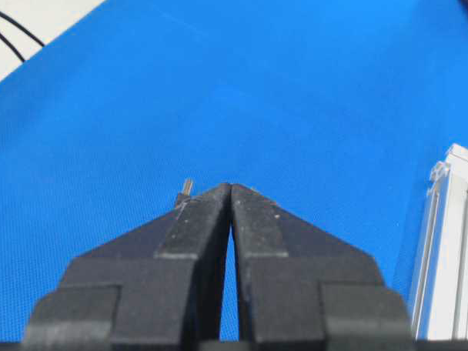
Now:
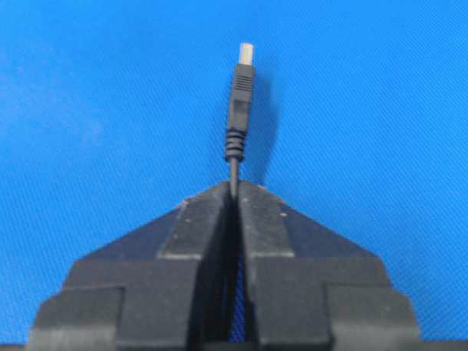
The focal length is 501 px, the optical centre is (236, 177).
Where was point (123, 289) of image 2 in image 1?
on the gripper
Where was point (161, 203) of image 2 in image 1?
hidden
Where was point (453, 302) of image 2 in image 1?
out of view
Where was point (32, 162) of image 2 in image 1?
[61, 230]
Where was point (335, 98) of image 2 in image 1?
hidden
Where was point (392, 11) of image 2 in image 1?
[331, 194]
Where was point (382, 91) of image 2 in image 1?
hidden
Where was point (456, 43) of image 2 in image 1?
[366, 228]
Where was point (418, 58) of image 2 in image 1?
[339, 230]
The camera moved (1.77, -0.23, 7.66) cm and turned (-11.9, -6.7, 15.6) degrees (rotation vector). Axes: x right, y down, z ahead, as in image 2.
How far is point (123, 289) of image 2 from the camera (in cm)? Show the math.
Match in image 1: it moves with the camera, so can't triangulate
Depth by eye ≈ 7.2 cm
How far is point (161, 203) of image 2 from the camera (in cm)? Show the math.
Match in image 1: hidden, so can't triangulate
Depth by eye ≈ 16.4 cm
